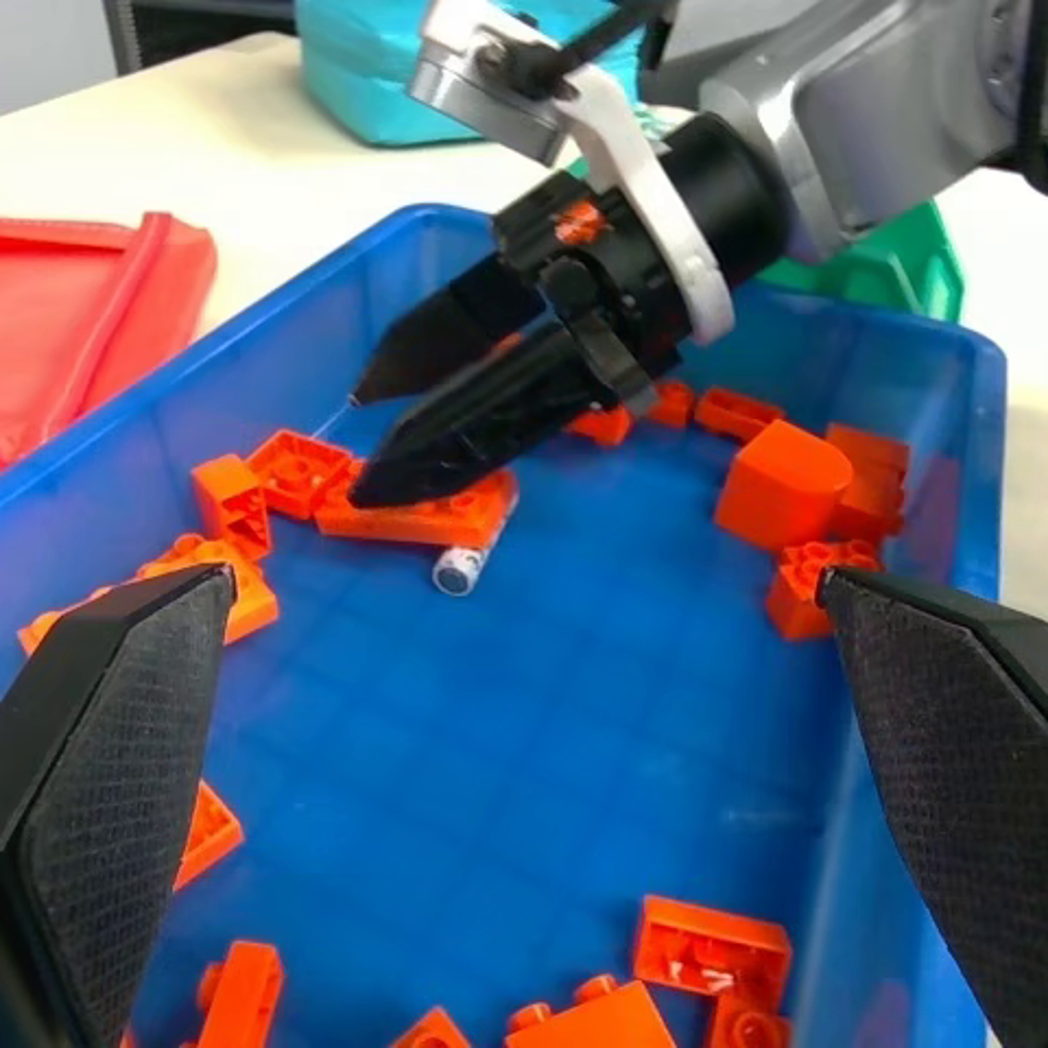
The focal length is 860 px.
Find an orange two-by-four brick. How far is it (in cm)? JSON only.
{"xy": [691, 948], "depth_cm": 18.3}
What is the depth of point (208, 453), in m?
0.274
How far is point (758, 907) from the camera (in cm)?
19.8
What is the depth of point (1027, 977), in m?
0.066
